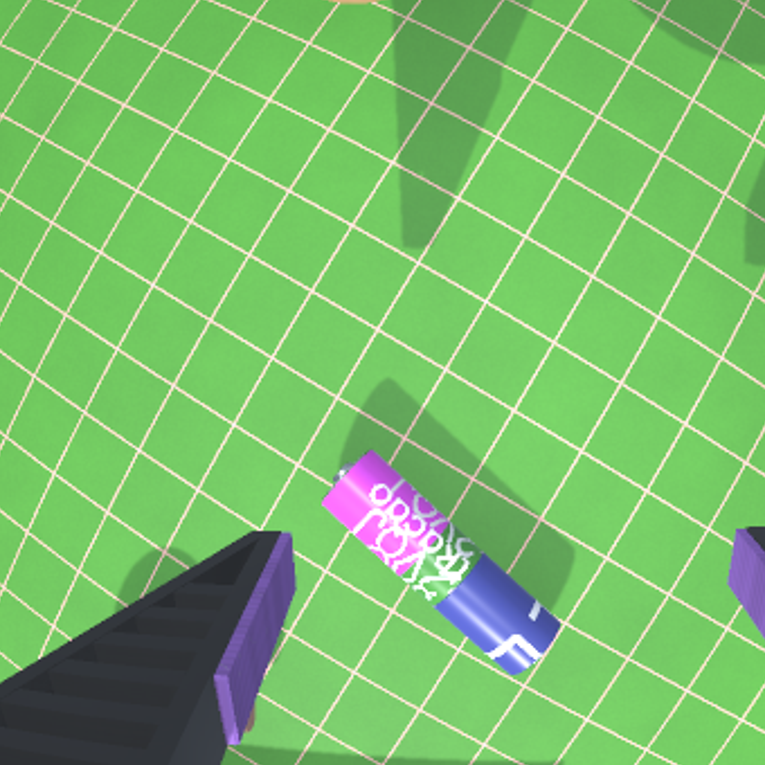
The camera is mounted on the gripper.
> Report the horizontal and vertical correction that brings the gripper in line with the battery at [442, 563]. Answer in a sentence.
Before approaching the battery at [442, 563], the arm must first move 1.1 centimeters left and 1.5 centimeters down.
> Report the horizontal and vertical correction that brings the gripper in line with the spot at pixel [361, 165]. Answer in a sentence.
Before approaching the spot at pixel [361, 165], the arm must first move 2.8 centimeters left and 5.6 centimeters up.
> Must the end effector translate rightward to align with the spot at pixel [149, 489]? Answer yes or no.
No.
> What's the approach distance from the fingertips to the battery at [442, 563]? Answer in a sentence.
The forward distance from the fingertips along the gripper's axis to the battery at [442, 563] is 2.9 centimeters.
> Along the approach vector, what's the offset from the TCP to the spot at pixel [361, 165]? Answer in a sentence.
The axial distance from the jaws to the spot at pixel [361, 165] is 6.5 centimeters.
